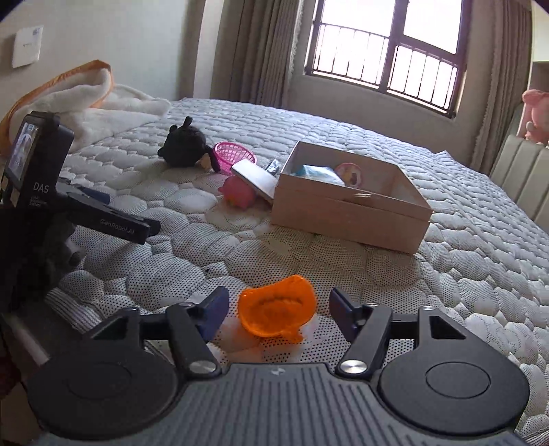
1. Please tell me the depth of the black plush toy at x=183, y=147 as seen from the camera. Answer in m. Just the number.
0.403
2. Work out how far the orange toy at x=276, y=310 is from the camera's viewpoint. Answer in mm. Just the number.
187
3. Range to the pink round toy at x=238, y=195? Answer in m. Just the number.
0.338
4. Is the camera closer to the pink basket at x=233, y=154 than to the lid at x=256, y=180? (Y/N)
N
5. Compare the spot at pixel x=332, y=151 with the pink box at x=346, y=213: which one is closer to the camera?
pink box at x=346, y=213
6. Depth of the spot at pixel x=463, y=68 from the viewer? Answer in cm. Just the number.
142.0
